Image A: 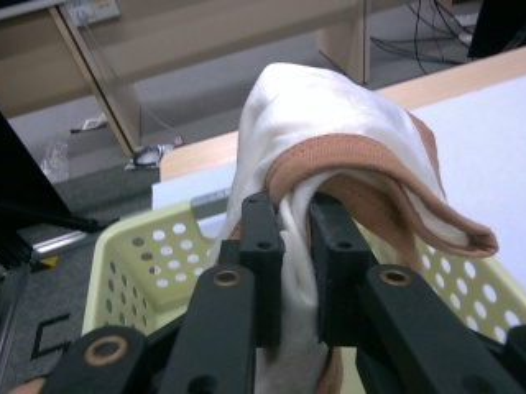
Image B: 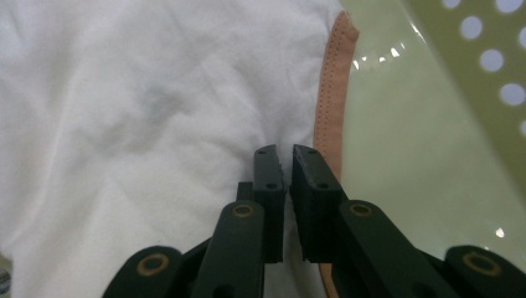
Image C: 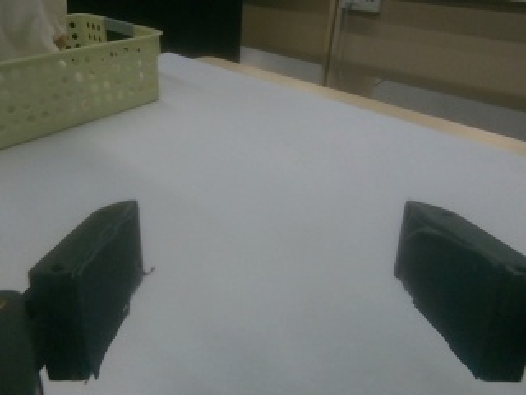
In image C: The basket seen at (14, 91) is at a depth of 32.7 centimetres.
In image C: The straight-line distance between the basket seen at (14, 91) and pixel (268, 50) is 183.6 centimetres.
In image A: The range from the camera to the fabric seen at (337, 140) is 9.7 centimetres.
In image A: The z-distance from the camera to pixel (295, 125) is 10.6 centimetres.
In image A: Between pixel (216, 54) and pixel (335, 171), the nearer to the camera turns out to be pixel (335, 171).
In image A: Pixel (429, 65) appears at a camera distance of 182.6 centimetres.
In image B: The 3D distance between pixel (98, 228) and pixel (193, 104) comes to 5.6 centimetres.
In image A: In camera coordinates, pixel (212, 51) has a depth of 154.3 centimetres.
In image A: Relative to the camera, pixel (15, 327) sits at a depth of 110.1 centimetres.
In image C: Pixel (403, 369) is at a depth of 18.1 centimetres.
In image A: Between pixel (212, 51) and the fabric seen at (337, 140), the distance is 159.0 centimetres.
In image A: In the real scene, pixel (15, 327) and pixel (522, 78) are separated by 139.4 centimetres, point to point.
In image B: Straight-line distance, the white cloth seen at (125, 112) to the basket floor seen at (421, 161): 12.3 centimetres.
